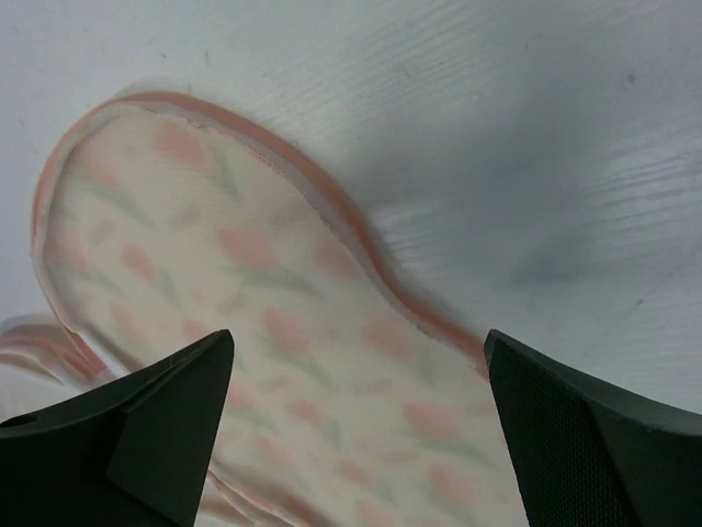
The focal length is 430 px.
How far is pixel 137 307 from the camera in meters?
0.24

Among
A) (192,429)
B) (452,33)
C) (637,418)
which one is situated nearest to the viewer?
(637,418)

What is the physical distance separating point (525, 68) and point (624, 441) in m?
0.11

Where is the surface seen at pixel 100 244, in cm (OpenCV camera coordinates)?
(-13.8, -1.4, 22.7)

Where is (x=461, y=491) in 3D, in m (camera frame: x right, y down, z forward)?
(0.055, 0.119, 0.231)

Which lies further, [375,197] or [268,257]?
[268,257]

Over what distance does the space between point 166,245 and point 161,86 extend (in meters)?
0.08

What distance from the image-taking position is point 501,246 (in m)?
0.16

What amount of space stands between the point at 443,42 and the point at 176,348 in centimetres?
21.2

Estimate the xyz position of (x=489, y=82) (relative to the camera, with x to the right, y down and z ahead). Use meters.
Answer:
(0.040, -0.058, 0.133)

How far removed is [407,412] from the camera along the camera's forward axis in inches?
8.45

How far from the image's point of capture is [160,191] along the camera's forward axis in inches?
7.73

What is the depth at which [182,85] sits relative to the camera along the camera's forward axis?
167mm

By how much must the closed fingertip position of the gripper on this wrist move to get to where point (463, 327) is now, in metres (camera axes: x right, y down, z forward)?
(0.045, 0.006, 0.031)

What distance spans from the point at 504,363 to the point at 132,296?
20.5cm

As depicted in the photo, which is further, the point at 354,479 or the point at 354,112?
the point at 354,479

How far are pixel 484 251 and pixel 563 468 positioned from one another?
0.285ft

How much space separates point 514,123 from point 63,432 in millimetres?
138

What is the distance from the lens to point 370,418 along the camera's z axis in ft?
0.74

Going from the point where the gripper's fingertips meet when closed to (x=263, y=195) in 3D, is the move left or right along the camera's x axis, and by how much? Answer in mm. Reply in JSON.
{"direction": "left", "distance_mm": 39}

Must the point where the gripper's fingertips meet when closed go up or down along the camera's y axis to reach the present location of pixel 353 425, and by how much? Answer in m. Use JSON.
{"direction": "down", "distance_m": 0.065}

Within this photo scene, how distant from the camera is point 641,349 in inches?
6.31

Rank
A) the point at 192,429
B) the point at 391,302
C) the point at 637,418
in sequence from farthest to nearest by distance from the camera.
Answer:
the point at 391,302 → the point at 192,429 → the point at 637,418

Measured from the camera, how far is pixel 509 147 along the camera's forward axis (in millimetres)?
141

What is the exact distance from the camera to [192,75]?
0.16 metres

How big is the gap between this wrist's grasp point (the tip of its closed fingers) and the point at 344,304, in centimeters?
4.5

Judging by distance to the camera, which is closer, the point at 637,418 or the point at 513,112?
the point at 637,418
